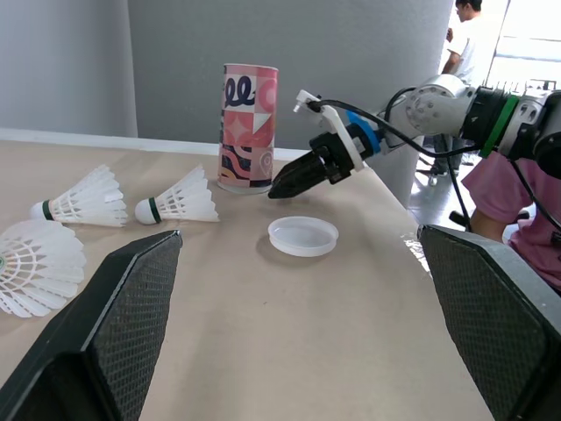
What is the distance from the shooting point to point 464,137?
0.36m

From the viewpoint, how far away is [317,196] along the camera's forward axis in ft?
1.46

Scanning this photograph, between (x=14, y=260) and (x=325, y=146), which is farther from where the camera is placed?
(x=325, y=146)

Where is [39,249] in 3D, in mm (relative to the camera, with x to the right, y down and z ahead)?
(-159, 26, 222)

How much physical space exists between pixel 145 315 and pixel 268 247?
24.1 cm

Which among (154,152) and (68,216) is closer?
(68,216)

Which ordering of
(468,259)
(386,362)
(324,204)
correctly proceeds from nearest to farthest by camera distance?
(468,259) < (386,362) < (324,204)

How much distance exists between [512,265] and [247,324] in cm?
17.8

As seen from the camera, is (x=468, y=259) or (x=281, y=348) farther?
(x=281, y=348)

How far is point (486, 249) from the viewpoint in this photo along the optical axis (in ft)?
0.24

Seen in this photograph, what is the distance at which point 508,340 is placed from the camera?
6.4 centimetres

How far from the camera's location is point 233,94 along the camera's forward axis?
16.03 inches

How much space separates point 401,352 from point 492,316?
15.9 centimetres

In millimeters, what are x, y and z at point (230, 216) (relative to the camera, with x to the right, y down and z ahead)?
(-54, 7, 367)

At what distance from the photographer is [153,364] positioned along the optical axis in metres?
0.08

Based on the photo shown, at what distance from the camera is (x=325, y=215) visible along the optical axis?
0.39 metres

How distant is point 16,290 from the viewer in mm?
208

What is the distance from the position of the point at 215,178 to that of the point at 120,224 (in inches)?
6.73

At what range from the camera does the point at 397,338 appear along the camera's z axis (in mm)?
221

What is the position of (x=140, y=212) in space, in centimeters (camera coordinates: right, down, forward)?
(-13.1, 0.3, 32.1)

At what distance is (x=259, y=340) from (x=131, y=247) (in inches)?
5.89

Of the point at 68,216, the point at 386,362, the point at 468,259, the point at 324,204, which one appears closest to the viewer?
the point at 468,259

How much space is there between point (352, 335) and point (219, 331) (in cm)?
8.5
